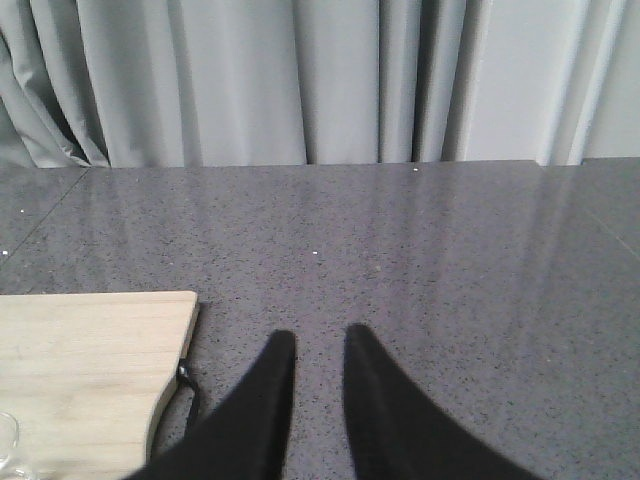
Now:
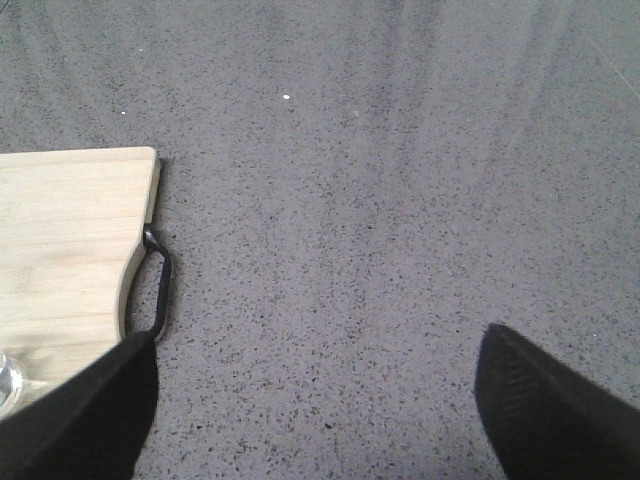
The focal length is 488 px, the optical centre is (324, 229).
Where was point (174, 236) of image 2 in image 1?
[205, 373]
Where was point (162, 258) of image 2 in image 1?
[192, 393]
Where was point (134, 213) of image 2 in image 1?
[171, 349]
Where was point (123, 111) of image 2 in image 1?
[171, 262]
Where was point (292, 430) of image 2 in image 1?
out of view
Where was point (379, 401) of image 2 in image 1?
out of view
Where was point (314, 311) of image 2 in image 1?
[336, 452]
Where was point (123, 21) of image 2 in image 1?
[179, 191]
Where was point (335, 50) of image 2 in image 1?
[359, 216]
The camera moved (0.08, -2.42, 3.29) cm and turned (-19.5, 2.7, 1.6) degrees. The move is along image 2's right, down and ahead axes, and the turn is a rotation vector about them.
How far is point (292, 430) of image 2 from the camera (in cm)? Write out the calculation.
Match in image 1: out of view, so can't triangulate
Depth ≈ 27.7 cm
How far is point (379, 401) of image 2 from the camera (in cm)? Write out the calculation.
Match in image 1: out of view, so can't triangulate
Depth ≈ 29.0 cm
